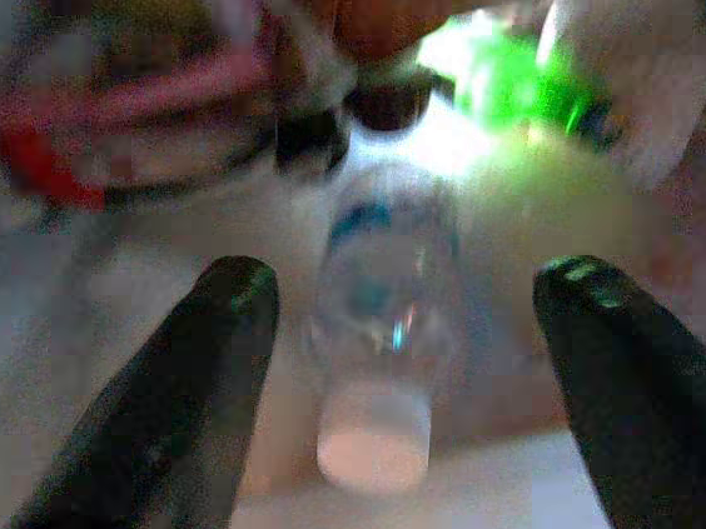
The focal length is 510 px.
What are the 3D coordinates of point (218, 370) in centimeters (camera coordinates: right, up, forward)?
(-1.8, -1.4, 6.9)

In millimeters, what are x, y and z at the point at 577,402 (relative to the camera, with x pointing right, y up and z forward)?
(39, -24, 87)

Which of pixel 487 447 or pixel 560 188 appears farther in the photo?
pixel 560 188

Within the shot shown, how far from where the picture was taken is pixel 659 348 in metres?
0.067

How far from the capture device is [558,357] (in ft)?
0.310

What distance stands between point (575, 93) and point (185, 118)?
0.222 meters

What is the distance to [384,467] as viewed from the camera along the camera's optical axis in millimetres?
140

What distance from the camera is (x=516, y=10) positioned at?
12.34 inches

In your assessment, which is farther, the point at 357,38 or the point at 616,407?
the point at 357,38

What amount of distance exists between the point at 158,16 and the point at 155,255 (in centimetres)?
14.1

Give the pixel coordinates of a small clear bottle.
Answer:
(384, 318)

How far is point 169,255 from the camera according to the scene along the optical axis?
26.9 centimetres

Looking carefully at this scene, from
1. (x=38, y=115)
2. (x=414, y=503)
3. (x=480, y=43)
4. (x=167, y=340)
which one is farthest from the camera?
(x=480, y=43)

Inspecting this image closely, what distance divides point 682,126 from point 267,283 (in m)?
0.287

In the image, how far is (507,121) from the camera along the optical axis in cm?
33.7

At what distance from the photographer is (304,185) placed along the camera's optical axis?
0.972 feet

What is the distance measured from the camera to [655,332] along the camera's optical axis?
0.228ft

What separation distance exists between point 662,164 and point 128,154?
11.75 inches
